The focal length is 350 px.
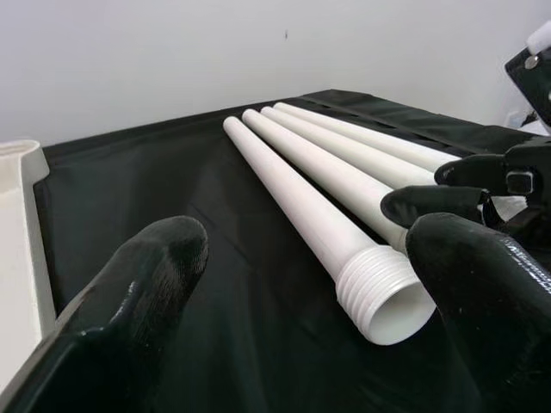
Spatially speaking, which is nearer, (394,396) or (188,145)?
(394,396)

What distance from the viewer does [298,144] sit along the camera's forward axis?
0.398m

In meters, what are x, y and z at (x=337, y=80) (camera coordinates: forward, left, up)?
(0.790, -0.128, 0.282)

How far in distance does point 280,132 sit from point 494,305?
0.395 meters

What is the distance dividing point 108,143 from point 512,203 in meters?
0.501

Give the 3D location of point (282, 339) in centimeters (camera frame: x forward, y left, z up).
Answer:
(20.9, -0.1, -8.0)

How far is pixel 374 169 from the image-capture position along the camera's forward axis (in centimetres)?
32.8

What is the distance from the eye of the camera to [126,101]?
1.770ft

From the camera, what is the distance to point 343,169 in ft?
1.062

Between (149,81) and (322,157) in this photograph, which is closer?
(322,157)

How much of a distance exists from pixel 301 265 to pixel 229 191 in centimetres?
15.0

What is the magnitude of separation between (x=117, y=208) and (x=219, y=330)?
0.206 metres

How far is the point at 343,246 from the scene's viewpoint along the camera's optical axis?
0.231 meters

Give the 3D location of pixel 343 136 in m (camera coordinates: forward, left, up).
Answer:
(0.410, -0.073, 0.080)

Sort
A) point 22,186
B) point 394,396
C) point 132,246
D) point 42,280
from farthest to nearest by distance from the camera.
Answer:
point 22,186, point 42,280, point 394,396, point 132,246

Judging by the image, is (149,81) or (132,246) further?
(149,81)

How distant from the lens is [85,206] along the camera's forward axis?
1.193ft

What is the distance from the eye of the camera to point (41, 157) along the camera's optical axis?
41.1cm

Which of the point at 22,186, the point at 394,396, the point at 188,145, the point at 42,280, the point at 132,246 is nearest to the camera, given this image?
the point at 132,246

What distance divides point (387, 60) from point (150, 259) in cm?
89.8

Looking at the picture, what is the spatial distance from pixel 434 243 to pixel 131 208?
33.2cm

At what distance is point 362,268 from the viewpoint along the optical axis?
0.204 meters

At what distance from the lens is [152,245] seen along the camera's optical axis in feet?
0.243
